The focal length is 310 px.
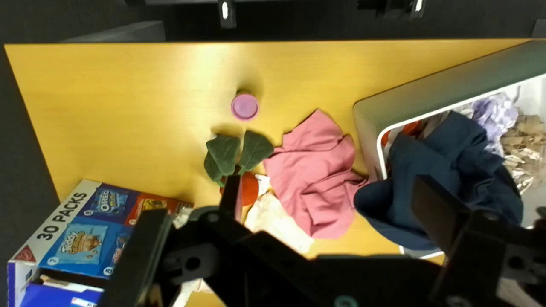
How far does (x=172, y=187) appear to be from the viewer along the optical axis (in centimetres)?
67.9

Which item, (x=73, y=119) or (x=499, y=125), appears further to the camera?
(x=73, y=119)

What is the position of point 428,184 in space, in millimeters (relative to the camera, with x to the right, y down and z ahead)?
(71, 14, 143)

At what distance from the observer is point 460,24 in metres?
1.325

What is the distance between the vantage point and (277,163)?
0.655 metres

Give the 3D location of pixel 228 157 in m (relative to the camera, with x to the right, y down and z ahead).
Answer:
(-0.082, 0.006, 0.576)

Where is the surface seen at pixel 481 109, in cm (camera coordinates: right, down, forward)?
(34.1, -7.4, 51.4)

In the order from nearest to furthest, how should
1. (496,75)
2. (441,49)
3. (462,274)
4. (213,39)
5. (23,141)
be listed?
(462,274) < (496,75) < (441,49) < (213,39) < (23,141)

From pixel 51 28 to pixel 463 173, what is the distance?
1535 mm

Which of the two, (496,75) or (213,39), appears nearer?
(496,75)

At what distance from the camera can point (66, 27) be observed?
1.276 m

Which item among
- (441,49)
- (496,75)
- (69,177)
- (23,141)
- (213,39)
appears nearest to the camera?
(496,75)

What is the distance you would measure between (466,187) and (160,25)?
3.880ft

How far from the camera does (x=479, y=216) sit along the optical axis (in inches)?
4.31

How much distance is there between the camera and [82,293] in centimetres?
52.3

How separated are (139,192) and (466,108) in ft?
2.132

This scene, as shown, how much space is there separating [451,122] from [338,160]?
23.3cm

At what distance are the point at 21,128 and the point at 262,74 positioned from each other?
56.40 inches

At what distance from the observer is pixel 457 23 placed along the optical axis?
4.336ft

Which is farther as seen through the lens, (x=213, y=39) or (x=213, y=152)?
(x=213, y=39)

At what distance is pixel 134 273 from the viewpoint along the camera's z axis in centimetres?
8.3

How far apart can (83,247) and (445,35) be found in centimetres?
149.0

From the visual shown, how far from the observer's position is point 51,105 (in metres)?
0.591
